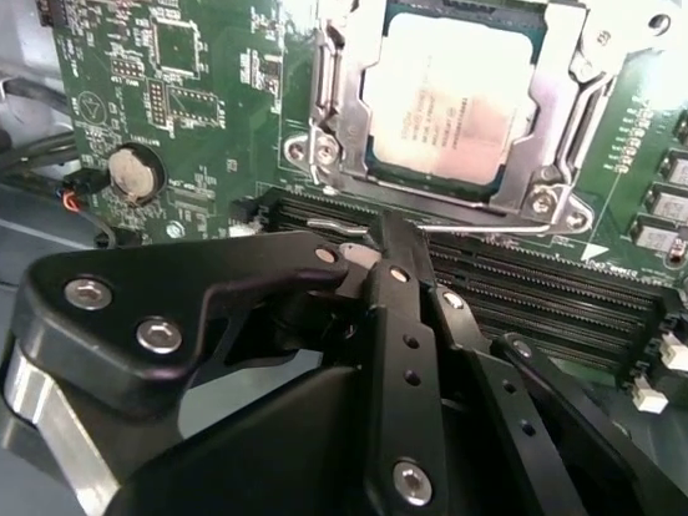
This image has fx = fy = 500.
> Can you tell how far the surface at <415, 6> is from the camera? No need to be exact.
133 millimetres
> the depth at the surface at <406, 416>? No need to be exact.
74 millimetres
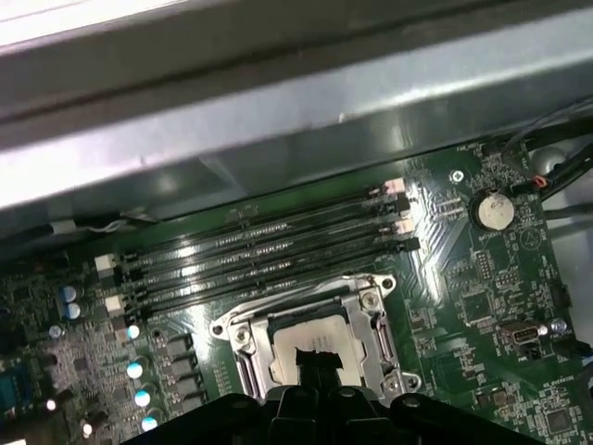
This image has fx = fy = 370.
> Can you tell how far the surface at <256, 72> is from the camera? No need to be exact.
48 millimetres
> the depth at the surface at <134, 382>? No need to be exact.
195 millimetres
